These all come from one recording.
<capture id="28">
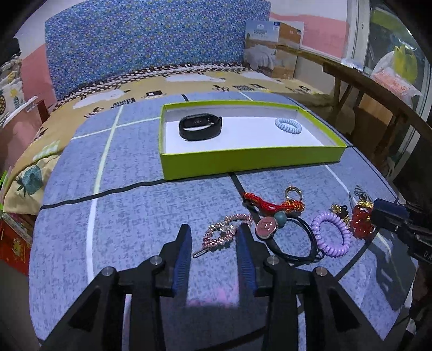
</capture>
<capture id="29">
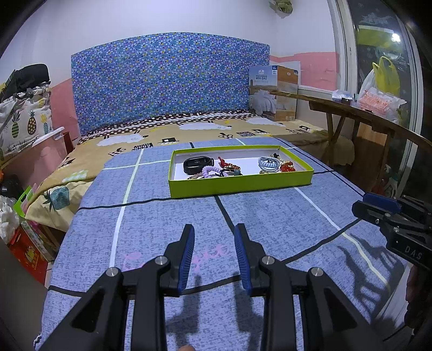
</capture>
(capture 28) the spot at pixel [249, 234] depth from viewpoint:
0.103 meters
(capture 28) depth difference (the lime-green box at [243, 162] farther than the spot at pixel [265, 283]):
0.115 meters
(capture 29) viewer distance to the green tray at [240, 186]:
0.279 meters
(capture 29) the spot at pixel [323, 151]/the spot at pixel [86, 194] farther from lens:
the spot at pixel [323, 151]
